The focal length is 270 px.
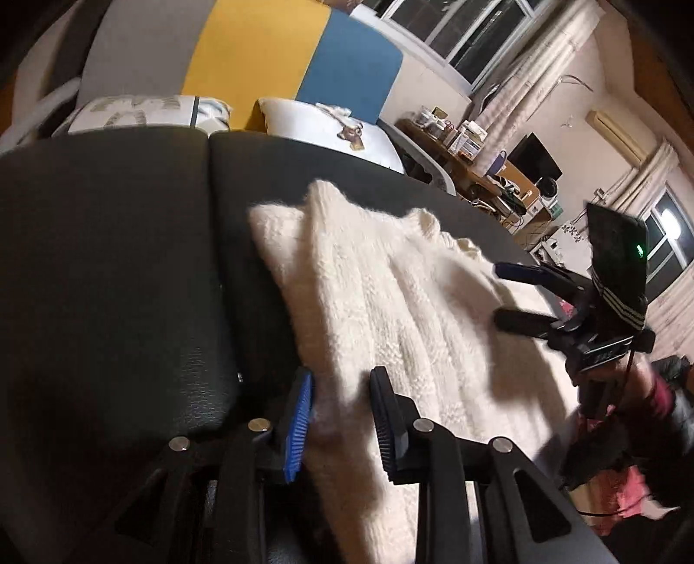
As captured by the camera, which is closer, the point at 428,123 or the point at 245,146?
the point at 245,146

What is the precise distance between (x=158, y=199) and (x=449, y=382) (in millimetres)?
257

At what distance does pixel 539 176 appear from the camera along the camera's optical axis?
6.222ft

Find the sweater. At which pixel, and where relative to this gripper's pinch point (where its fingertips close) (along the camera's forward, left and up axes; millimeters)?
(391, 304), offset (26, -30, 34)

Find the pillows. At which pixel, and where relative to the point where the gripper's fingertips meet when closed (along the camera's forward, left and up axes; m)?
[330, 130], offset (0.552, 0.032, 0.550)

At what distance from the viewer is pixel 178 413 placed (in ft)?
0.34

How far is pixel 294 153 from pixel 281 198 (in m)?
0.12

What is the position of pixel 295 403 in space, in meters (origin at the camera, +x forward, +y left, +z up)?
(0.089, 0.016, -0.036)

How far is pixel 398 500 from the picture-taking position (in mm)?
92

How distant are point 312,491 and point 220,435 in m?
0.05

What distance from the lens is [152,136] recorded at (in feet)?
0.69

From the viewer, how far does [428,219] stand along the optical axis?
0.895 feet

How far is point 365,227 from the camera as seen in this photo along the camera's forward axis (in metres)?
0.19

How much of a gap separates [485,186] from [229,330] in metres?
1.54

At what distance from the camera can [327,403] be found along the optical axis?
11.2cm

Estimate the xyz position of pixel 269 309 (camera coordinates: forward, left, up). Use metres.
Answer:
(0.163, 0.045, -0.004)

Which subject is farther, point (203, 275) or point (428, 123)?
point (428, 123)

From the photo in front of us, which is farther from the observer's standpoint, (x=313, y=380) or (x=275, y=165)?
(x=275, y=165)

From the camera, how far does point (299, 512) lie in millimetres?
99
